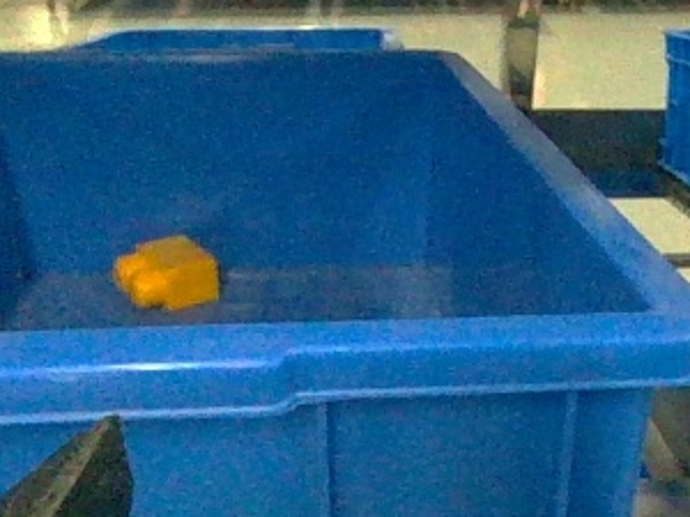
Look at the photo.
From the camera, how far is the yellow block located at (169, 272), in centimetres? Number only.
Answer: 63.3
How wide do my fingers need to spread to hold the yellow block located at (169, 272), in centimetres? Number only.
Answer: 6.8
